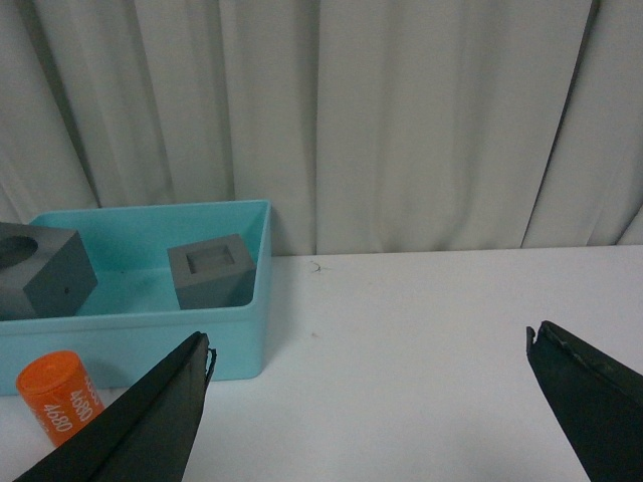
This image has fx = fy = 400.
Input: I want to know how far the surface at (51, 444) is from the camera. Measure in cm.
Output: about 36.0 centimeters
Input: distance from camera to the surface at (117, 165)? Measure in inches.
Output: about 20.7 inches
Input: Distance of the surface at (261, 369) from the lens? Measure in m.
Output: about 0.427 meters
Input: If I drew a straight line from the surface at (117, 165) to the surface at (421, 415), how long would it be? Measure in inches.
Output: about 18.8 inches
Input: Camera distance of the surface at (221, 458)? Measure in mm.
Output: about 349 millimeters
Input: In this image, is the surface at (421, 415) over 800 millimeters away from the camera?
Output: no
